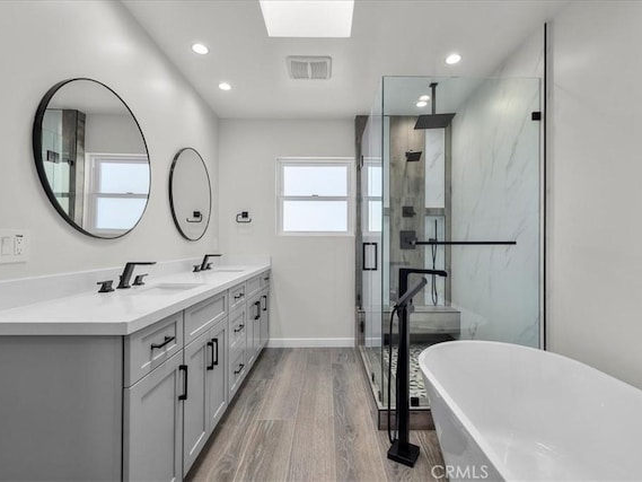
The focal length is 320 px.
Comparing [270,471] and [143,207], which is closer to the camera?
[270,471]

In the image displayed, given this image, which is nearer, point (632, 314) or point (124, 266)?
point (632, 314)

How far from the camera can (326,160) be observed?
358cm

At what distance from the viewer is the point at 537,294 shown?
2.11m

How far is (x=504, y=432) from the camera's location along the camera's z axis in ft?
5.22

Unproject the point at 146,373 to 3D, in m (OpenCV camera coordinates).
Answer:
(-0.62, 0.47, 1.15)

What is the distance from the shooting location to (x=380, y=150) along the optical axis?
228cm

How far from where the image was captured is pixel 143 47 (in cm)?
213

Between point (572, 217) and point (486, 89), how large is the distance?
1.07m

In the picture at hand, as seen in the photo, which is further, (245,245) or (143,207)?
(245,245)

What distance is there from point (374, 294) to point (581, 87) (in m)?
1.87

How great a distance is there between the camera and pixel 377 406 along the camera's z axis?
2.05 meters

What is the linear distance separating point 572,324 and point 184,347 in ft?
7.02

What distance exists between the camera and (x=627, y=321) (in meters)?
1.49

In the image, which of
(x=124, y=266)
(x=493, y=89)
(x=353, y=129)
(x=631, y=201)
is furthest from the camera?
(x=353, y=129)

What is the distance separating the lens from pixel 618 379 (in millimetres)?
1466

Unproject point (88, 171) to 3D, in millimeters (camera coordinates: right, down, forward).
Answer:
(-1198, -361, 1671)

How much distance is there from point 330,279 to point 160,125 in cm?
215

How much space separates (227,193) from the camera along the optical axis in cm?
356

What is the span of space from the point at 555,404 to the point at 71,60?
2857 millimetres

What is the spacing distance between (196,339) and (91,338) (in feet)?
1.84

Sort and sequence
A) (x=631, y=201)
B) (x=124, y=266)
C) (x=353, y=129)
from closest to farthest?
(x=631, y=201) → (x=124, y=266) → (x=353, y=129)

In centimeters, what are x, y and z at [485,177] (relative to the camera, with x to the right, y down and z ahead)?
(121, -46, 231)
